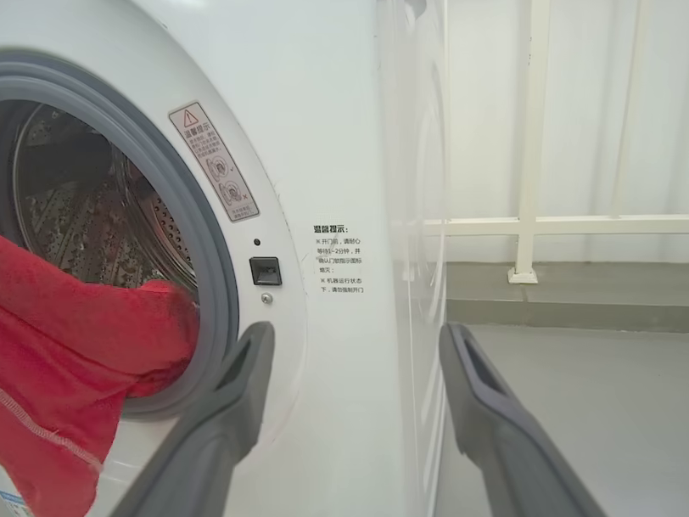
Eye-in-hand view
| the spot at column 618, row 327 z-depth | 101.5 centimeters. |
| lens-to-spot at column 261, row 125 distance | 24.9 centimeters. |
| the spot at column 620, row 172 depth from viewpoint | 107.5 centimeters. |
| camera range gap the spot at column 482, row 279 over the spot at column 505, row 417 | 114.5 centimeters. |
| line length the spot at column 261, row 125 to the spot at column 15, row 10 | 20.4 centimeters. |
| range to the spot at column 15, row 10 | 28.9 centimeters. |
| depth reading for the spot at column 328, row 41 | 22.5 centimeters. |
